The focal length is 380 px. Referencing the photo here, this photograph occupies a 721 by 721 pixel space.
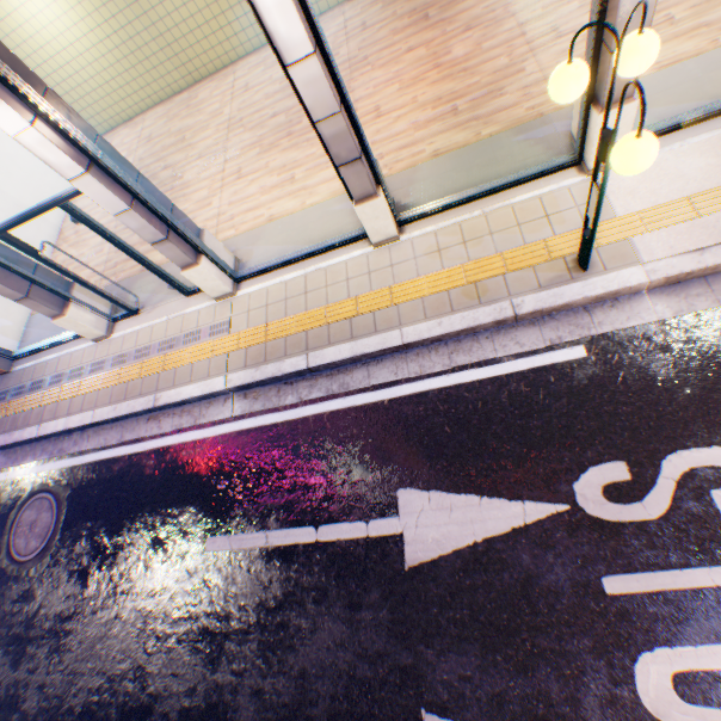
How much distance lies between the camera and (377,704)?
12.1 feet

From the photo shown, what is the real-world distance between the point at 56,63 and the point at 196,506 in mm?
11647

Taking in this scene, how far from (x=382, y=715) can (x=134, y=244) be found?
9.16m

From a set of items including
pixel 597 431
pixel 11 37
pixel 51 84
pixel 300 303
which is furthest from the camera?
pixel 51 84

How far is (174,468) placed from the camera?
576 cm

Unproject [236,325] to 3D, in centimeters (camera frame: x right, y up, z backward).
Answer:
(-199, 56, -617)

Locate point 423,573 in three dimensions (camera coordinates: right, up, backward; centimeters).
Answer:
(66, -224, -398)

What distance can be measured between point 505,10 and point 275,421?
8116 millimetres

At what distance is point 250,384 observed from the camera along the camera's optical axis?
567 cm

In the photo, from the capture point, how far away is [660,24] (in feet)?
17.7

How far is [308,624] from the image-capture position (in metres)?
4.20

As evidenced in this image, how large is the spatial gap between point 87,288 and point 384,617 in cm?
672

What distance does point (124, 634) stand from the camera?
4984mm

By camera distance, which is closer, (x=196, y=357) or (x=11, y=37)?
(x=196, y=357)

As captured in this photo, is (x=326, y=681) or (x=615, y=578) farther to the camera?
(x=326, y=681)

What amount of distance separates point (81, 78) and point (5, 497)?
10243 millimetres

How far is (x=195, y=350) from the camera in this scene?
6.28 m

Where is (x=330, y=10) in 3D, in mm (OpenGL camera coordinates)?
(-718, 8270, -9111)

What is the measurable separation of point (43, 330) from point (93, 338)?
6.87 ft

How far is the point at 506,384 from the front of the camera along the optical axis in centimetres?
442

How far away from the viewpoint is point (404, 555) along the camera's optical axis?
411cm

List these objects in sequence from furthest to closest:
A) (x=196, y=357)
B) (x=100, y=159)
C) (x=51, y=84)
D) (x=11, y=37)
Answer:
(x=51, y=84)
(x=11, y=37)
(x=196, y=357)
(x=100, y=159)

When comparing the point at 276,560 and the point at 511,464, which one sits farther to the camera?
the point at 276,560
